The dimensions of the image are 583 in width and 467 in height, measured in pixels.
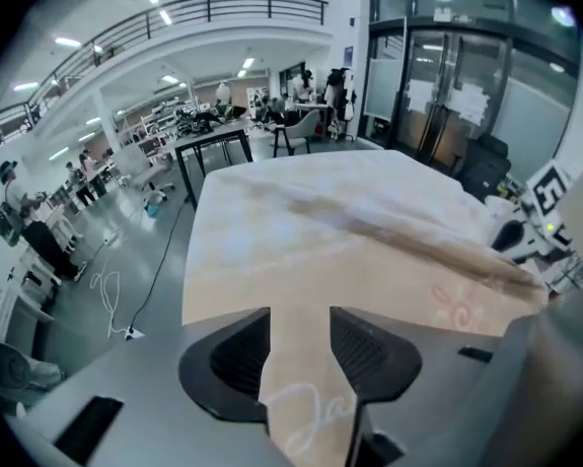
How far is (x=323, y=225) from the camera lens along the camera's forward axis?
0.756ft

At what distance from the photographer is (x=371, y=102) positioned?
2.45 m

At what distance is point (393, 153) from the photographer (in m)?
0.47

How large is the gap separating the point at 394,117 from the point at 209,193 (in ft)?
11.30

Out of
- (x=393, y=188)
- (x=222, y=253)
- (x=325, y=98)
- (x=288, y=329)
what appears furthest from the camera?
(x=325, y=98)

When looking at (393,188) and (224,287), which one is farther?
(393,188)

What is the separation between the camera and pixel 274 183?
0.32m

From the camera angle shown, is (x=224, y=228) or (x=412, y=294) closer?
(x=412, y=294)

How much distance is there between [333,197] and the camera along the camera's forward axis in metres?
0.28

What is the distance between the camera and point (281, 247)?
20.5 cm

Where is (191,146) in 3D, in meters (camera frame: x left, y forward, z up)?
(0.732, 0.924, 0.626)

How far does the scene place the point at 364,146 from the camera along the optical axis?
112.06 inches

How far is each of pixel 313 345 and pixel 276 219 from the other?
181 millimetres

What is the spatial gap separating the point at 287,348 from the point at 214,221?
0.721 feet

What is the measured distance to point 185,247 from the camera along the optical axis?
123.3 centimetres

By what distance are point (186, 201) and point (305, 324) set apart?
82.07 inches

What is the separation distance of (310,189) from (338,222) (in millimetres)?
105

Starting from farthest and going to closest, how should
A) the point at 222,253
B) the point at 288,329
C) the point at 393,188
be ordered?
1. the point at 393,188
2. the point at 222,253
3. the point at 288,329

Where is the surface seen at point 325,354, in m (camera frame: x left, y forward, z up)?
(-0.030, 0.116, -0.111)

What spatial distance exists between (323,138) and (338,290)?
3.71 metres

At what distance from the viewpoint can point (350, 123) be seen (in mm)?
2907

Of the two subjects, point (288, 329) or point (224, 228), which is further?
point (224, 228)

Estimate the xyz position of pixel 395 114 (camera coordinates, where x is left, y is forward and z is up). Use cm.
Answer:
(-189.3, 204.5, 223.2)
